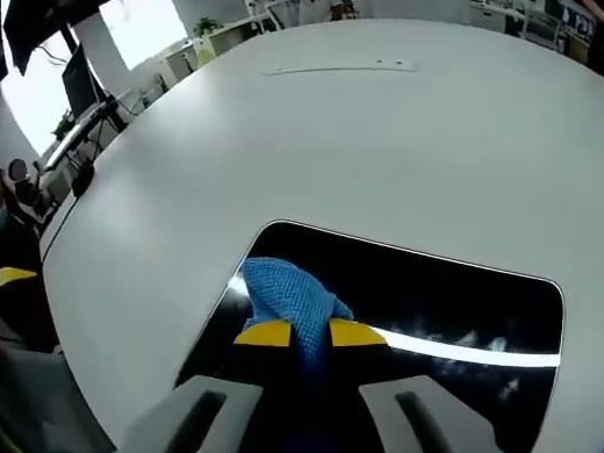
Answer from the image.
Compute the depth of point (x=218, y=170) in camera coordinates. (in centimetres) Use a full sentence.
Answer:
In this image, the depth of point (x=218, y=170) is roughly 26.2 cm.
Say whether point (x=195, y=199) is located less than 10 cm from the camera that shot this. (Y/N)
Answer:
N.
Could you tell me how far apart point (x=202, y=38) and point (x=475, y=90) really are in centimetres? Use a full sentence.
Answer:
The 3D distance between point (x=202, y=38) and point (x=475, y=90) comes to 389.1 cm.
When you look at this picture and think about how far things are from the camera, which would you say is nearer, point (x=371, y=148) or point (x=106, y=222)? Use a full sentence.
Answer:
Between point (x=371, y=148) and point (x=106, y=222), the one that comes first in depth is point (x=371, y=148).
Is point (x=202, y=38) less than 100 cm from the camera? (Y/N)
Answer:
N.
